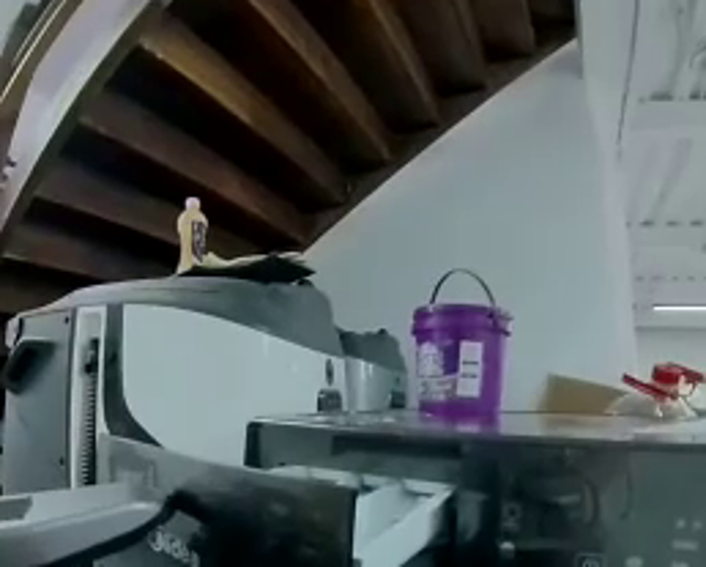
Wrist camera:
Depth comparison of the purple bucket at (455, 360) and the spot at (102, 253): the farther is the spot at (102, 253).
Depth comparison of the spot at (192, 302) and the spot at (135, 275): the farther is the spot at (135, 275).
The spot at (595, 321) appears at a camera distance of 5.0 ft.
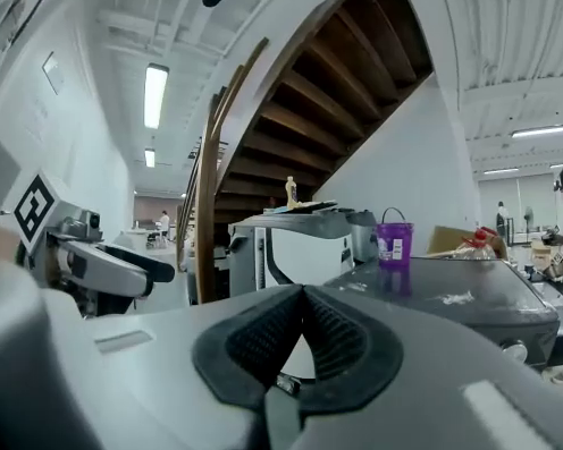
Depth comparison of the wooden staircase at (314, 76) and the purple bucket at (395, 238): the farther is the wooden staircase.
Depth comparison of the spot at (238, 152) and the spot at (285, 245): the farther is the spot at (238, 152).
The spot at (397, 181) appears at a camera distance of 4.7 ft.
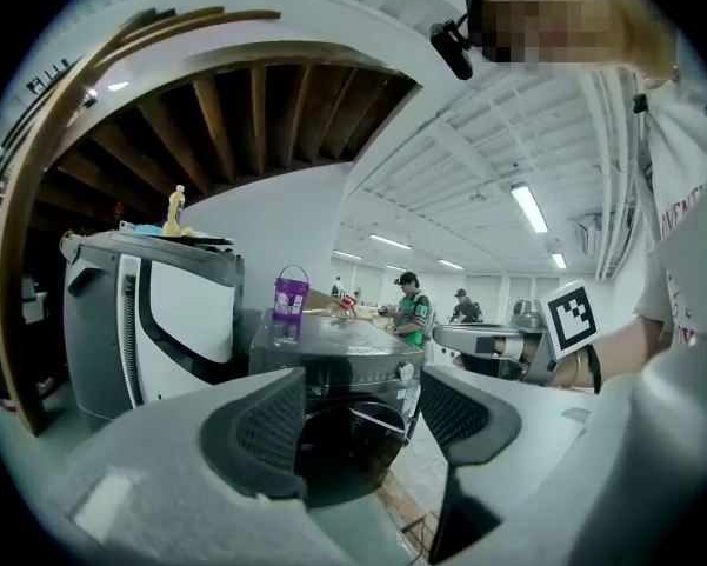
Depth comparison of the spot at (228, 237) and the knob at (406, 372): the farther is the spot at (228, 237).
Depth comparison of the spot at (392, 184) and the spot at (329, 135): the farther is the spot at (392, 184).
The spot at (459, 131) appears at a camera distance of 3.9 ft.
